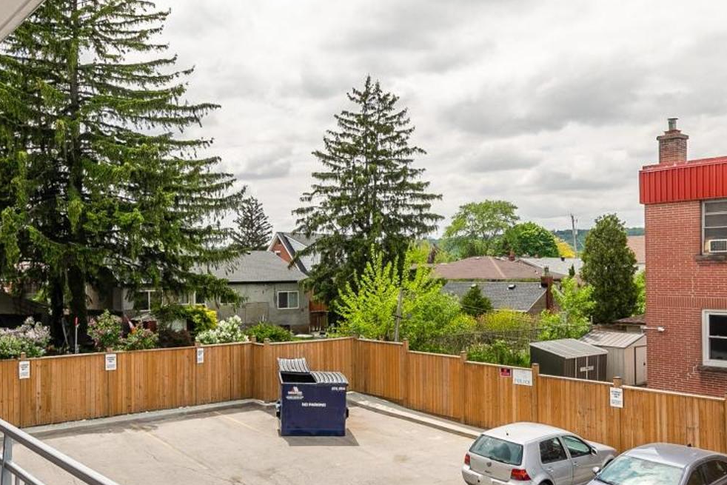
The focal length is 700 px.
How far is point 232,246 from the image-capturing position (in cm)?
2285

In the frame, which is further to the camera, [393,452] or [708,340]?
[708,340]

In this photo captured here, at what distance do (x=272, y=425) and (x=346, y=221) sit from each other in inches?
766

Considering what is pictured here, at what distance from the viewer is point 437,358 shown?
1547 centimetres

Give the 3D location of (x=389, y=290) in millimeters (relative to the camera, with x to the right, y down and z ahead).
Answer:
(711, 1593, 22638)

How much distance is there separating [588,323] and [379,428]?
1914 centimetres

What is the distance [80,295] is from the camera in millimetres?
19854

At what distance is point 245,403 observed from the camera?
1611 cm

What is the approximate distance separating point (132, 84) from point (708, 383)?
17.8 metres

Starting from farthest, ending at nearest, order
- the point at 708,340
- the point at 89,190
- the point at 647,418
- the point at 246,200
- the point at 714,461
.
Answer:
the point at 246,200
the point at 89,190
the point at 708,340
the point at 647,418
the point at 714,461

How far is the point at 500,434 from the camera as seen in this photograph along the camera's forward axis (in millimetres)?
10002

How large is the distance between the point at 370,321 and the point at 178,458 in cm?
1158

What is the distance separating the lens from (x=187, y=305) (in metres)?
21.7

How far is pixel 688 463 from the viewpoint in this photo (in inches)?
348

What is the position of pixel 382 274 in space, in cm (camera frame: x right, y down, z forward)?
(54, 117, 2461)

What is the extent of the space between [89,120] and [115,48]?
2.66 meters

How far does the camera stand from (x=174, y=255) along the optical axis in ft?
69.3

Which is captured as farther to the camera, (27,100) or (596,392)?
(27,100)

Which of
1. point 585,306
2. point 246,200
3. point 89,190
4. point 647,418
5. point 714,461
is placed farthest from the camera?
point 585,306

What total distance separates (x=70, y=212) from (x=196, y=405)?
715 centimetres

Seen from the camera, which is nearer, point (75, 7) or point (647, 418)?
point (647, 418)

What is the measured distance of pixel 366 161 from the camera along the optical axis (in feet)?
111

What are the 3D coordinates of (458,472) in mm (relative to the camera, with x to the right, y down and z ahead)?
(1482, 3723, 11263)
